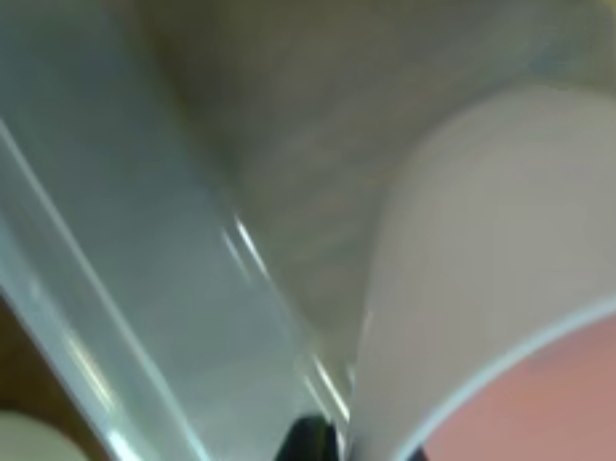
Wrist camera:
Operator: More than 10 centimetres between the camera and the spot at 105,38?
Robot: yep
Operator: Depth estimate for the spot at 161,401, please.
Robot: 24.4 centimetres
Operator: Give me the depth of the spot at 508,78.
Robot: 21.3 centimetres
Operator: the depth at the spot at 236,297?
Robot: 23.4 centimetres
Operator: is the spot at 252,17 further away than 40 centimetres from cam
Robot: nope
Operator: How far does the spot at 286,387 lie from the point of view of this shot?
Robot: 24.4 centimetres
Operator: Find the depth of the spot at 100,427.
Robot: 24.7 centimetres
